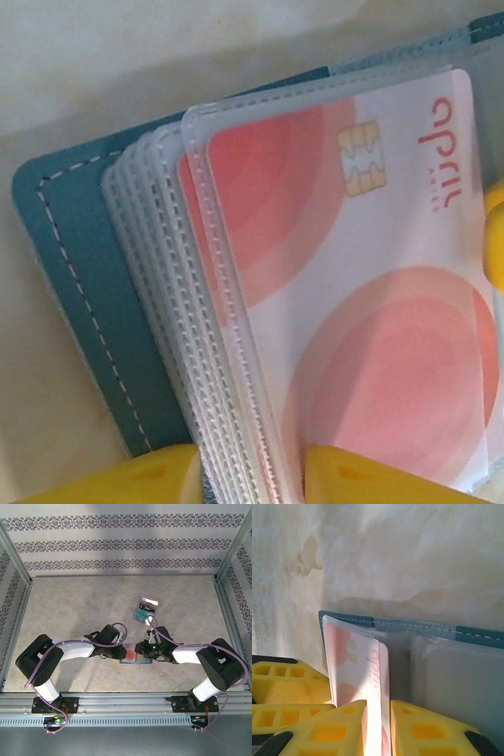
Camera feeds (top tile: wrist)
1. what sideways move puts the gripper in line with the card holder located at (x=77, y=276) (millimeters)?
28 to the left
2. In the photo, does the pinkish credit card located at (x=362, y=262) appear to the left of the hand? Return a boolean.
False
